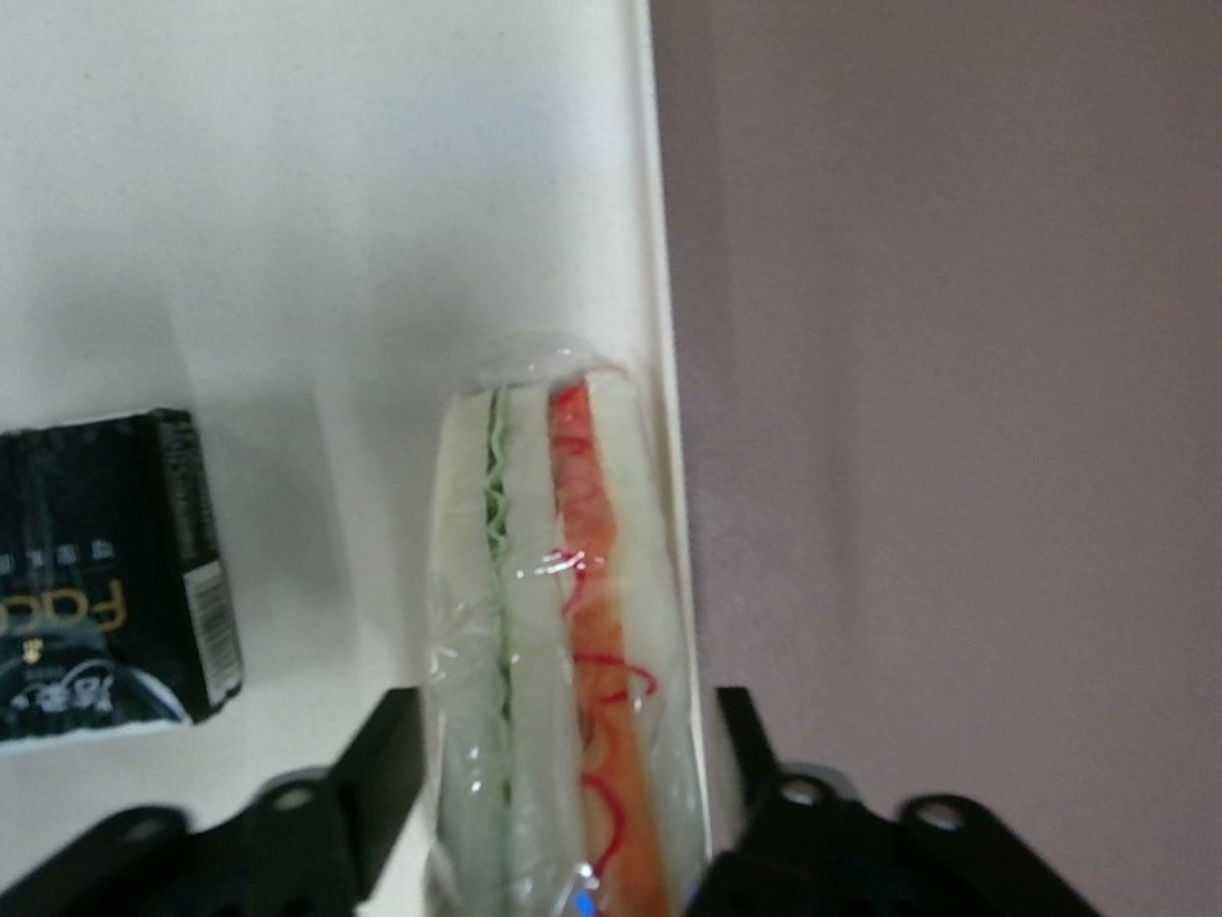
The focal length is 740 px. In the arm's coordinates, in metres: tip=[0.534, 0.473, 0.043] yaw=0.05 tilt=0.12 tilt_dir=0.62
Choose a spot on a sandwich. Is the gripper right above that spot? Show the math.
Sandwich: at (566, 631)
Spot straight below the gripper: (573, 712)
Error right in the image ~ -0.001 m
Error up in the image ~ 0.018 m
Image right, in the arm's axes = (cos(yaw), sin(yaw)) = (cos(0.05), sin(0.05)) = (0.999, 0.050)
Image up, in the arm's axes = (-sin(yaw), cos(yaw)) = (-0.050, 0.999)
Move = error right * image right + error up * image up = -0.001 * (0.999, 0.050) + 0.018 * (-0.050, 0.999) = (-0.002, 0.018) m
Goal = tip + move = (0.534, 0.473) + (-0.002, 0.018) = (0.532, 0.491) m
Length of the move = sqrt((-0.002)**2 + 0.018**2) = 0.018 m
Lined up (within 0.02 m)? 0.018 < 0.02, so yes
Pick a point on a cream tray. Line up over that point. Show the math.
Cream tray: at (289, 230)
Spot straight below the gripper: (573, 712)
Error right in the image ~ -0.069 m
Error up in the image ~ 0.112 m
Image right, in the arm's axes = (cos(yaw), sin(yaw)) = (cos(0.05), sin(0.05)) = (0.999, 0.050)
Image up, in the arm's axes = (-sin(yaw), cos(yaw)) = (-0.050, 0.999)
Move = error right * image right + error up * image up = -0.069 * (0.999, 0.050) + 0.112 * (-0.050, 0.999) = (-0.075, 0.108) m
Goal = tip + move = (0.534, 0.473) + (-0.075, 0.108) = (0.459, 0.581) m
Length of the move = sqrt((-0.075)**2 + 0.108**2) = 0.131 m
Lined up before moving (within 0.02 m)? 0.131 >= 0.02, so no
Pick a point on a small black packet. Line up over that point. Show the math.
Small black packet: at (107, 572)
Spot straight below the gripper: (573, 712)
Error right in the image ~ -0.101 m
Error up in the image ~ 0.030 m
Image right, in the arm's axes = (cos(yaw), sin(yaw)) = (cos(0.05), sin(0.05)) = (0.999, 0.050)
Image up, in the arm's axes = (-sin(yaw), cos(yaw)) = (-0.050, 0.999)
Move = error right * image right + error up * image up = -0.101 * (0.999, 0.050) + 0.030 * (-0.050, 0.999) = (-0.102, 0.025) m
Goal = tip + move = (0.534, 0.473) + (-0.102, 0.025) = (0.432, 0.498) m
Length of the move = sqrt((-0.102)**2 + 0.025**2) = 0.105 m
Lined up before moving (within 0.02 m)? 0.105 >= 0.02, so no
